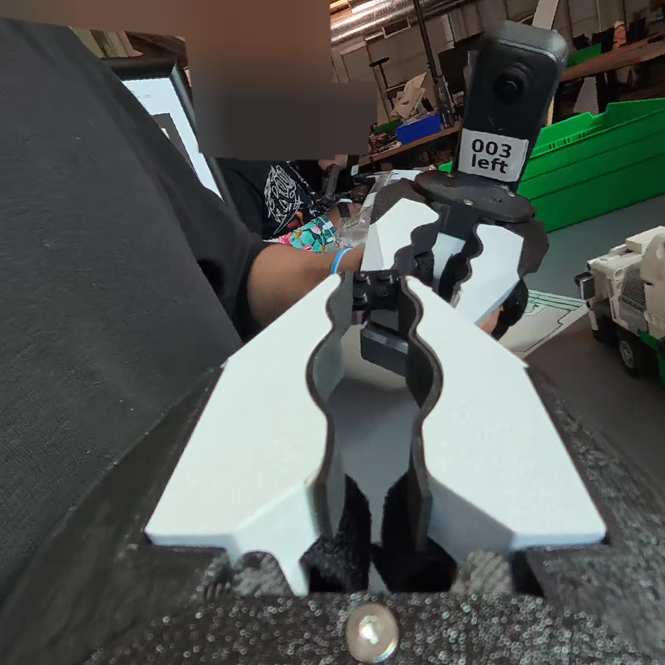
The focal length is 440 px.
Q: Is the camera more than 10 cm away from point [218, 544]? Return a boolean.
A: false
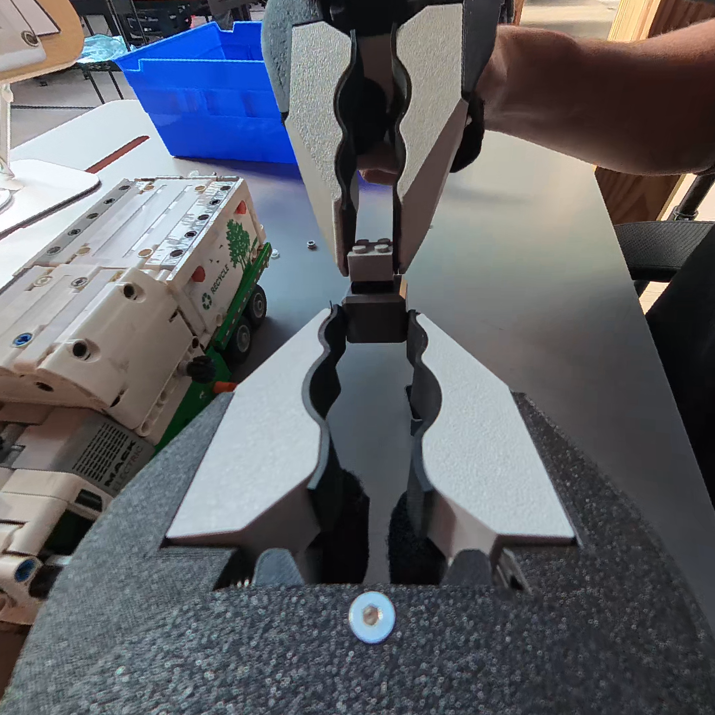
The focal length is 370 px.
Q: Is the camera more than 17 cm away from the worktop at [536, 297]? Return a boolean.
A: true
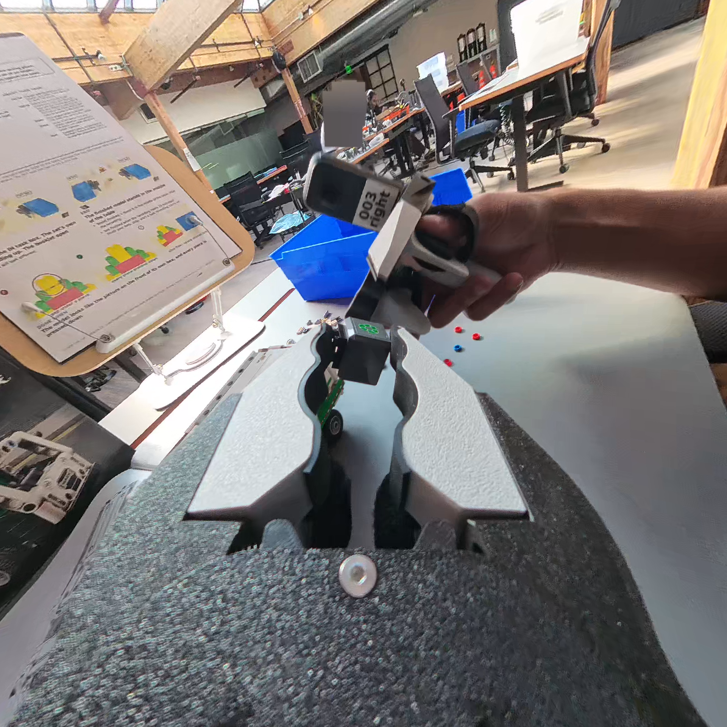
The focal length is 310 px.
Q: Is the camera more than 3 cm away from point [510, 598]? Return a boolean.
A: true
